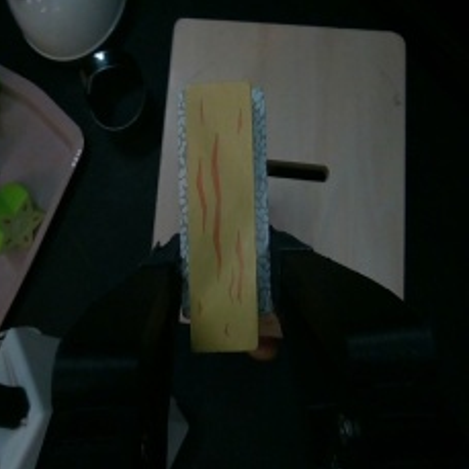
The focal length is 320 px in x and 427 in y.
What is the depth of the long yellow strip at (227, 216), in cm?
10.5
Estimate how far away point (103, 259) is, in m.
0.353
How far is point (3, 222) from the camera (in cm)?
35.2
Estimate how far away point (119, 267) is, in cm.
35.1
